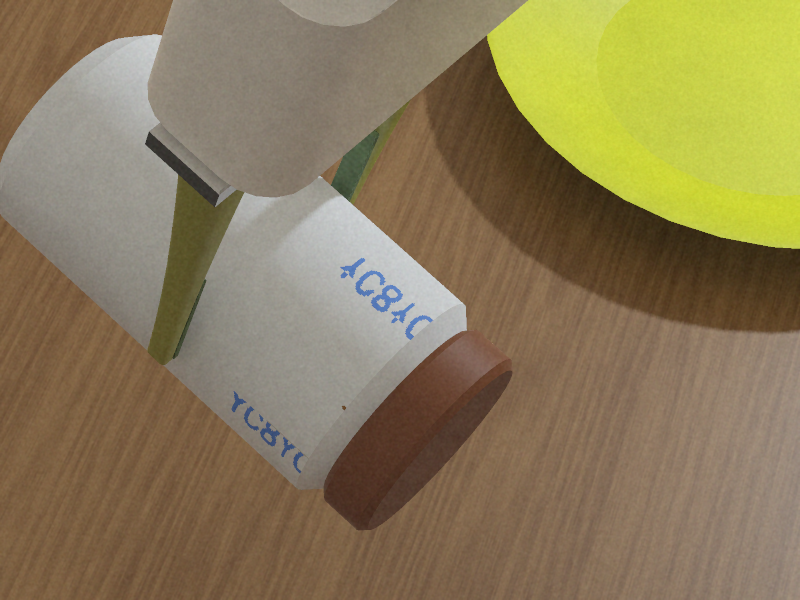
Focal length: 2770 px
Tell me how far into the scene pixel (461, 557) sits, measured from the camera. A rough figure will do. About 80 cm.
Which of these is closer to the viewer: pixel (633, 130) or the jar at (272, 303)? The jar at (272, 303).
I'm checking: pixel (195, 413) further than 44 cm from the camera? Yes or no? Yes.
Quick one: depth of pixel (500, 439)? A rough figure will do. About 83 cm.
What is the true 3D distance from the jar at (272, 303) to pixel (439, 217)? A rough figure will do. About 22 cm.
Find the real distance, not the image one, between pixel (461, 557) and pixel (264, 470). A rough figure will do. About 6 cm.
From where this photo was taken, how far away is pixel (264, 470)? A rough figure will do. About 81 cm.
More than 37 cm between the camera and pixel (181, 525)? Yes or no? Yes.
